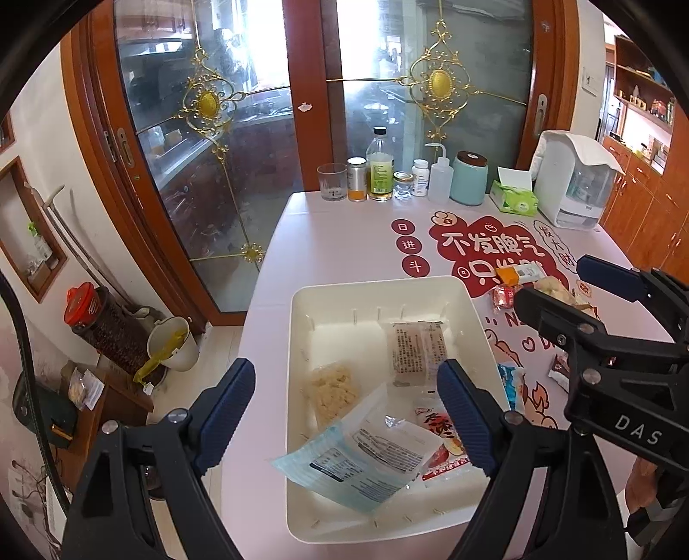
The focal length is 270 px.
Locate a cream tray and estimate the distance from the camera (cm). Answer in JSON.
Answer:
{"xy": [379, 284], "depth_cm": 36.3}

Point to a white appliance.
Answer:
(572, 181)

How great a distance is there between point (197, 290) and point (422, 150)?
1089mm

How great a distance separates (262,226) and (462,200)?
2.154 ft

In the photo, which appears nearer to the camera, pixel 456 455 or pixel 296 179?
pixel 456 455

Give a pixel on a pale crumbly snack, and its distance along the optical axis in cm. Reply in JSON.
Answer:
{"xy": [331, 390], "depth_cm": 31.9}

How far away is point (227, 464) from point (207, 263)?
0.914 meters

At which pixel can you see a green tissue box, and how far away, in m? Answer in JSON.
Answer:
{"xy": [514, 200], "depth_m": 0.599}

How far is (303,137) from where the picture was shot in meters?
0.614

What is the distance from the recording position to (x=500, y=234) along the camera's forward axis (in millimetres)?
567

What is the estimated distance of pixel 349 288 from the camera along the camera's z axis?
36.5 centimetres

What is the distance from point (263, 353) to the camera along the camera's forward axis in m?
0.393

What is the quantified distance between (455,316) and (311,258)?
30.2 cm

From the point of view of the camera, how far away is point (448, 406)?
0.317 feet

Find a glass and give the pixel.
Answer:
(331, 183)

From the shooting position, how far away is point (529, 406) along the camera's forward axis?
29.8 centimetres

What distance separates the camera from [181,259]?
0.966 m

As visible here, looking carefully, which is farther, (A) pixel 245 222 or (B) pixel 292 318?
(A) pixel 245 222

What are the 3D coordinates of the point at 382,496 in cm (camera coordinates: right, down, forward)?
(4.2, 21.5, 21.6)

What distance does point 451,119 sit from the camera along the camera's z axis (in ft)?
1.900

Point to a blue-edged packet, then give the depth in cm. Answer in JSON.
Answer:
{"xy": [353, 461], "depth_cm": 20.2}

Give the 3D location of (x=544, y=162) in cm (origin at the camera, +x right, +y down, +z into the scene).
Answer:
(60.6, -38.8, 55.2)
